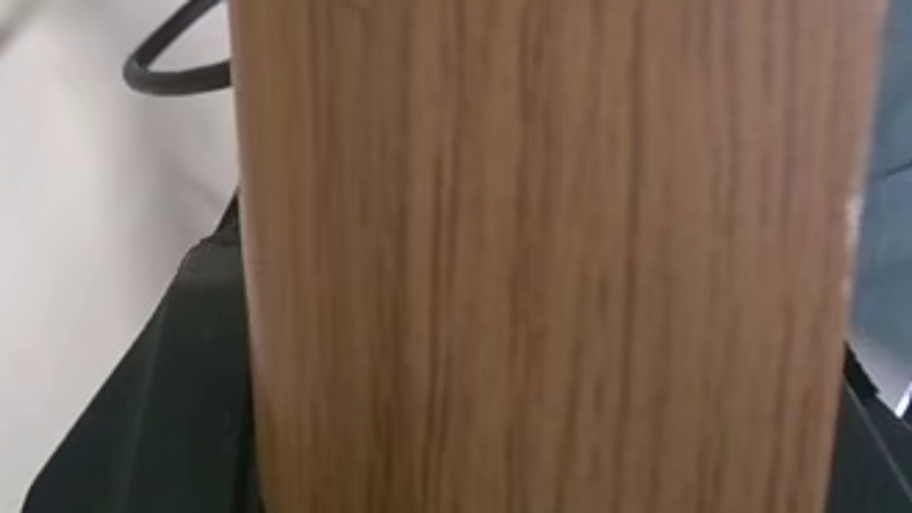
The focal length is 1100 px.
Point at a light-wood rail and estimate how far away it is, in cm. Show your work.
Location: (577, 31)
Edges: (239, 141), (866, 141)
Apparent size = 866 - 239 = 627 px
Actual size ~ 3.4 cm
Depth = focal length * actual size / apparent size = 1100 * 3.4 / 627 = 6.0 cm
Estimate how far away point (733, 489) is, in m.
0.059
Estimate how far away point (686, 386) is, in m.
0.058
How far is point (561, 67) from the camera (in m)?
0.056
